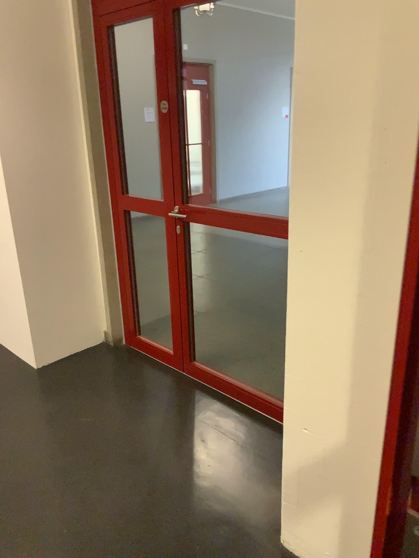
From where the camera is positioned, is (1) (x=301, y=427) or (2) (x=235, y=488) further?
(2) (x=235, y=488)

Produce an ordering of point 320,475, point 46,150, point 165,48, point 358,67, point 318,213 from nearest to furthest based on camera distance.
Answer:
point 358,67
point 318,213
point 320,475
point 165,48
point 46,150

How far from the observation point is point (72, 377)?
2.94m

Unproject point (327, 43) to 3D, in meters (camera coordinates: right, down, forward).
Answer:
(0.29, -0.57, 1.15)

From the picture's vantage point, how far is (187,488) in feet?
6.65

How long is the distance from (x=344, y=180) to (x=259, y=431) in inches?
62.0

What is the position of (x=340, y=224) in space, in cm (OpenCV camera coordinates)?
(36, -13, 125)

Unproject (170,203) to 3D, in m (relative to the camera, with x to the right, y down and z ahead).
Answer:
(-0.22, -0.40, 2.62)

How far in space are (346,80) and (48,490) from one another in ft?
6.51

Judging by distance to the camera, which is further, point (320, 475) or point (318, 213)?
point (320, 475)

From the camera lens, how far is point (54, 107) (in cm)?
280

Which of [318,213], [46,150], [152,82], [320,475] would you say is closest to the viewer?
[318,213]

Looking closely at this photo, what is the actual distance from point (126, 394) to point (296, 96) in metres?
2.05

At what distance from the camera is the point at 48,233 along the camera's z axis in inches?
115

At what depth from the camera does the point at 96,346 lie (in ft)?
10.9

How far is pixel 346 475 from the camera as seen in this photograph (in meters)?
1.44

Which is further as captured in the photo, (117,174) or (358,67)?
(117,174)

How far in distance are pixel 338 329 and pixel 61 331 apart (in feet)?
7.54

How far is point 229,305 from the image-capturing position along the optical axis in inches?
157

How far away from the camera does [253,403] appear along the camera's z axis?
2.52 meters

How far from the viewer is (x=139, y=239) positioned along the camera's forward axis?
3.55 meters

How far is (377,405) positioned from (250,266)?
3.66 m

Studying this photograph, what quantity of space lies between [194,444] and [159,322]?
1514 millimetres
